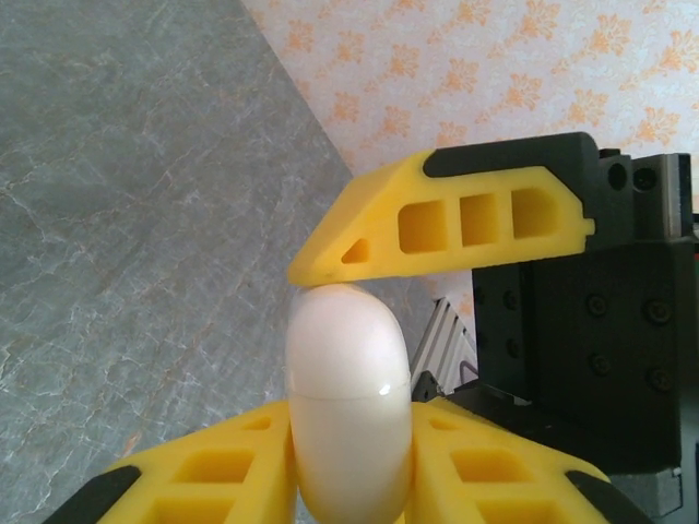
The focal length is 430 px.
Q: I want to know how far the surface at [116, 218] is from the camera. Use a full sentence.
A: In this image, the depth of the surface at [116, 218] is roughly 34.9 centimetres.
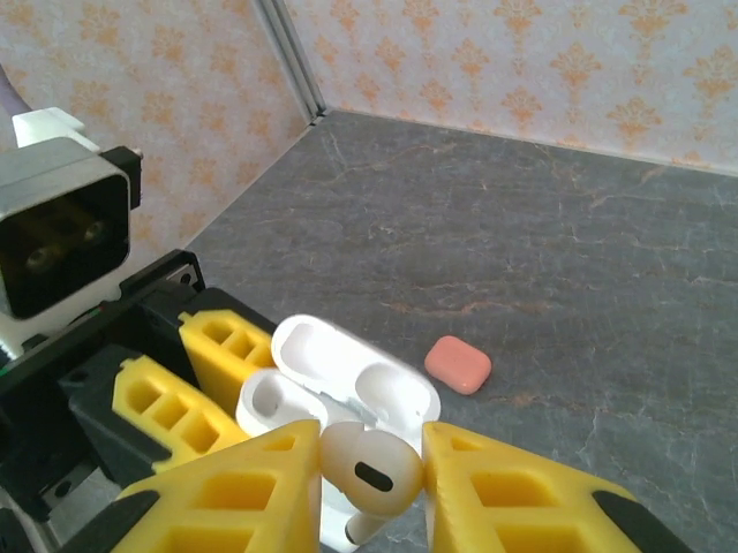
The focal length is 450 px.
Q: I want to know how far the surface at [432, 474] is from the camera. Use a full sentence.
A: In this image, the depth of the surface at [432, 474] is roughly 7.7 centimetres.
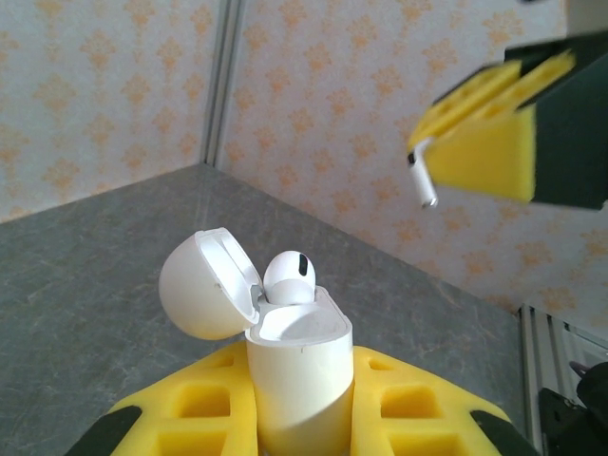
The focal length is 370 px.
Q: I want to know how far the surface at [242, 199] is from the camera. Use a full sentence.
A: In this image, the depth of the surface at [242, 199] is roughly 74.2 centimetres.
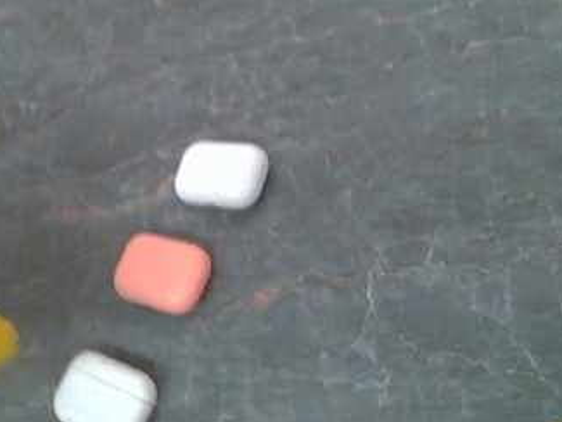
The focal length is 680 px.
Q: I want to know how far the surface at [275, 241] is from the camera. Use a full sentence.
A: In this image, the depth of the surface at [275, 241] is roughly 41.5 centimetres.
